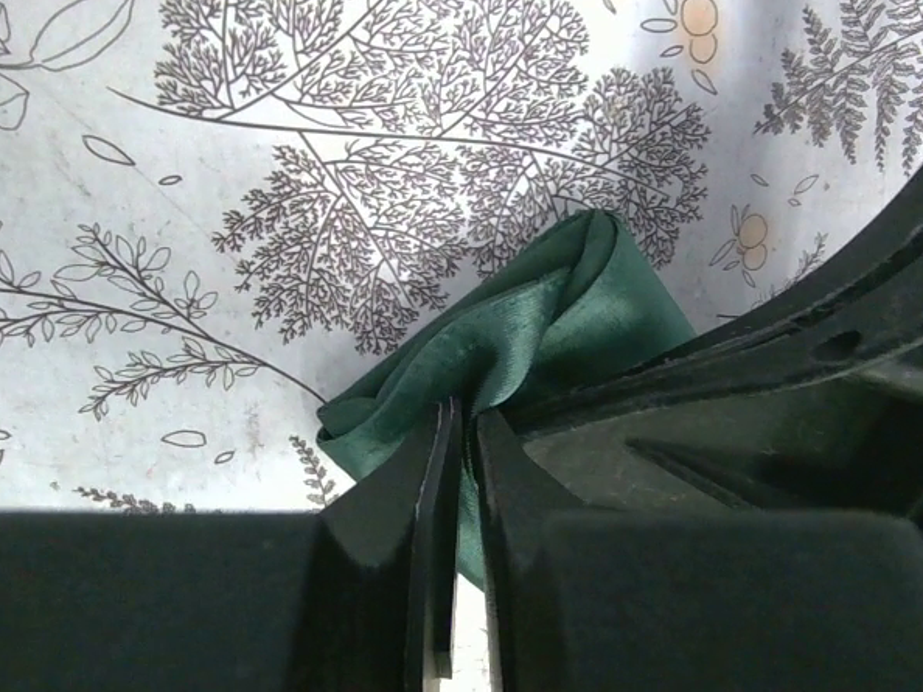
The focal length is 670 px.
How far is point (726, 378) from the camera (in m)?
0.130
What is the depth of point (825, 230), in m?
0.197
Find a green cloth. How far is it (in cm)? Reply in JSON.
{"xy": [574, 314], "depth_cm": 14.6}
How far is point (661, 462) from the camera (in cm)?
14.0
